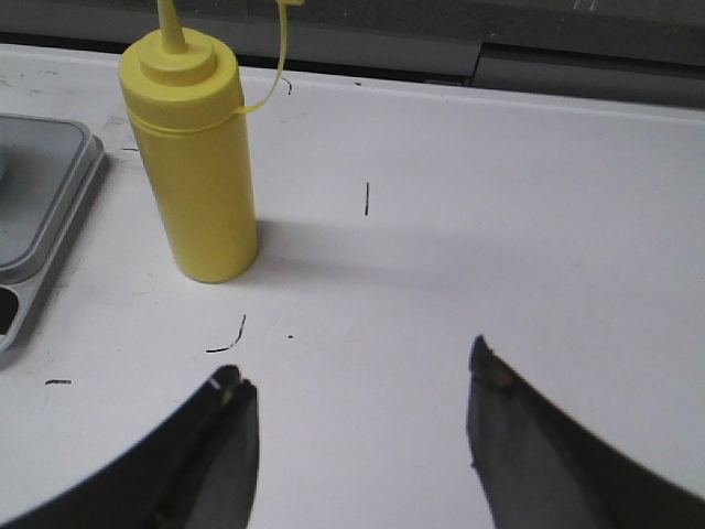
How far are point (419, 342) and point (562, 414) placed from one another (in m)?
0.300

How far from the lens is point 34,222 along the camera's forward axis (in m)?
0.372

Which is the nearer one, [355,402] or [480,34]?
[355,402]

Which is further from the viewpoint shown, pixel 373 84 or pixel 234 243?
pixel 373 84

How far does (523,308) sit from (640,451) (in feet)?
0.385

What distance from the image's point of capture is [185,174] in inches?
12.11

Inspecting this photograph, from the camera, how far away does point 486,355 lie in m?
0.380

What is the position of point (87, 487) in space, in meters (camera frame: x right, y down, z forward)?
(-0.034, 0.030, 0.070)

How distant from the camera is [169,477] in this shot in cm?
7.2

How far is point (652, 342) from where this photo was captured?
1.304 feet

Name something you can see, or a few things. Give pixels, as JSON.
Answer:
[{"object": "yellow cap tether", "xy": [283, 44]}]

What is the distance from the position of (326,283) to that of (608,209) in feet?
0.852

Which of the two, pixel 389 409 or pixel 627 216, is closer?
pixel 389 409

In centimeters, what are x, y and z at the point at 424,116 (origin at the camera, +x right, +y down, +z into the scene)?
(7.4, -13.3, 53.4)

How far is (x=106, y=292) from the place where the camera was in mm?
386

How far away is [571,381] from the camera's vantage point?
1.227 feet

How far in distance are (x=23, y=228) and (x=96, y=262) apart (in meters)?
0.052

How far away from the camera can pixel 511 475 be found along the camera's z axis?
8.8 cm
